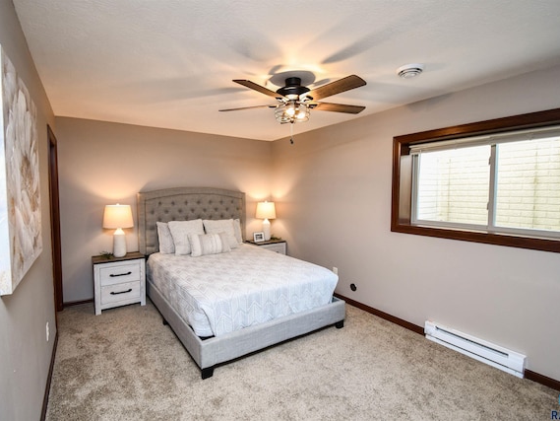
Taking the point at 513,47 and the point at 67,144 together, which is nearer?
the point at 513,47

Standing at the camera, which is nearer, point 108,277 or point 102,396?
point 102,396

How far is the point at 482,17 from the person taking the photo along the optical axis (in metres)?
1.69

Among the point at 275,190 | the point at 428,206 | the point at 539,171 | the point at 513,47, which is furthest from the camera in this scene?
the point at 275,190

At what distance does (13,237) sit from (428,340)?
3.44m

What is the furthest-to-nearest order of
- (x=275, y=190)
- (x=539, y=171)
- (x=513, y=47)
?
(x=275, y=190) → (x=539, y=171) → (x=513, y=47)

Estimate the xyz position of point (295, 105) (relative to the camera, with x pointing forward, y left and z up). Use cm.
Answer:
(239, -12, 85)

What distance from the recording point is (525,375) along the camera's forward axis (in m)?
2.50

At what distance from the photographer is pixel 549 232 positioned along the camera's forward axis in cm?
250

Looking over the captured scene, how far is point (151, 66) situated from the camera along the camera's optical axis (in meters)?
2.17

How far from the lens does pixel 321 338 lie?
9.90ft

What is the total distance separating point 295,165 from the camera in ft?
16.0

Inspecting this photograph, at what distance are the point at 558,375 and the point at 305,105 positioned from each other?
113 inches

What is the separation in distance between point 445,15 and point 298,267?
248cm

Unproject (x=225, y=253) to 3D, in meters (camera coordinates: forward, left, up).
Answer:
(4.00, 0.75, -0.60)

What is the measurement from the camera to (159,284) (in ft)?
11.2

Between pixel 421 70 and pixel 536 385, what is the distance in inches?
103

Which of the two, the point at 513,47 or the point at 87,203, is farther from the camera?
the point at 87,203

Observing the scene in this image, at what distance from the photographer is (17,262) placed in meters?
1.19

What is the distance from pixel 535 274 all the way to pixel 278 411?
2.28 metres

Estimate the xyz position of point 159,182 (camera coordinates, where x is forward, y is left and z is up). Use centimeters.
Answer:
(426, 179, 41)

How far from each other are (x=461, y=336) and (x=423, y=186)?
1550mm

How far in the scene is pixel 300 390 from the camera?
224cm
